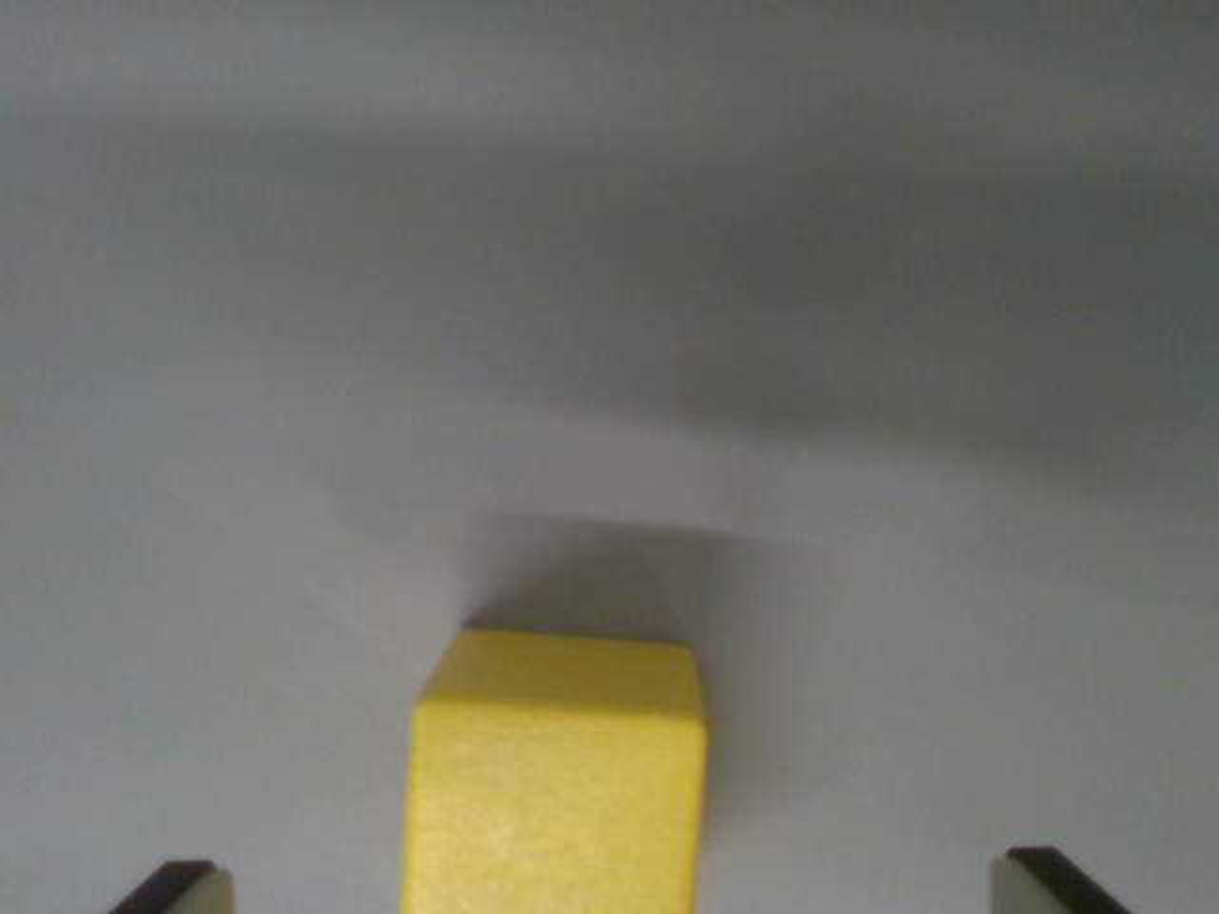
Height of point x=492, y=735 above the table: 1.6 inches.
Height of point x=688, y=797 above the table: 1.6 inches.
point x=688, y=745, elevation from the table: 1.6 inches.
